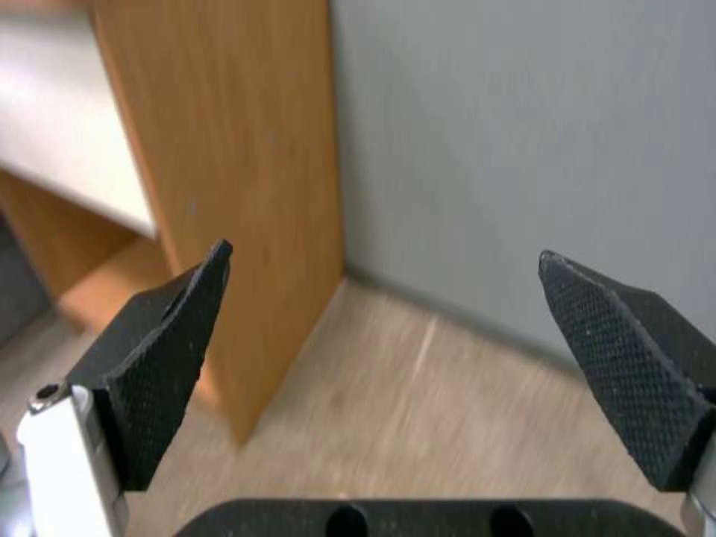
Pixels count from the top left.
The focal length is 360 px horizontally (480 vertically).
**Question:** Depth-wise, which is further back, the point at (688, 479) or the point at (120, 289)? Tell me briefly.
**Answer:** I'd go with the point at (120, 289).

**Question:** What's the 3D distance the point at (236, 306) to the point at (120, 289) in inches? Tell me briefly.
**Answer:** About 12.3 in, straight-line.

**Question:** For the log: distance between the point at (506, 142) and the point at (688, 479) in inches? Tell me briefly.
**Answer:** I'd say 17.0 in.

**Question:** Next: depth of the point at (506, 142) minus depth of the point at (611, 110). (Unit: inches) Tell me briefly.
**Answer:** Estimated 2.8 in.

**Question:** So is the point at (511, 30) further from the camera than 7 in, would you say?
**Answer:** yes

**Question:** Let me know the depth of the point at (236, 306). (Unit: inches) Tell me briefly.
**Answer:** Roughly 17.8 in.

